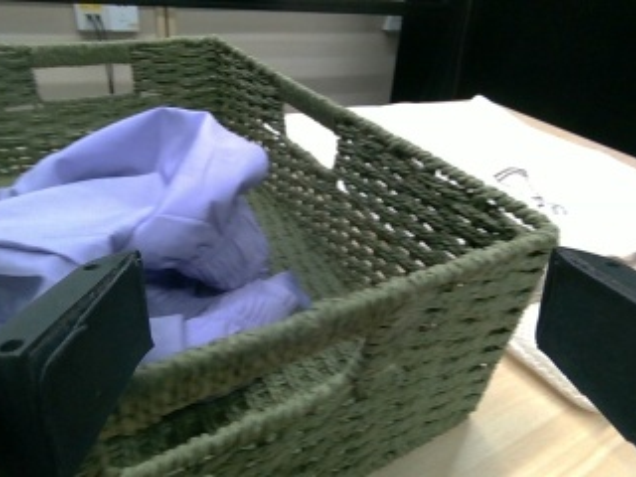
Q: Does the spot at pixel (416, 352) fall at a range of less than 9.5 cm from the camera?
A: no
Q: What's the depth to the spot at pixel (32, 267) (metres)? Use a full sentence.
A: From the lens, the spot at pixel (32, 267) is about 0.159 m away.
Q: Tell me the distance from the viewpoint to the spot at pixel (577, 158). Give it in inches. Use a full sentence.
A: The spot at pixel (577, 158) lies at roughly 21.6 in from the camera.
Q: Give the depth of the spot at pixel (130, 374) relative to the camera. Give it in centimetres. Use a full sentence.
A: The camera sees the spot at pixel (130, 374) at a depth of 8.3 cm.
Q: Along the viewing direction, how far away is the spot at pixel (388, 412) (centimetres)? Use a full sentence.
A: Measured from the camera, the spot at pixel (388, 412) is 18.1 cm away.
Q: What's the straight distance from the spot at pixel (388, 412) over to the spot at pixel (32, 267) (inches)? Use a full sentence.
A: The segment joining the spot at pixel (388, 412) and the spot at pixel (32, 267) has a length of 6.0 in.
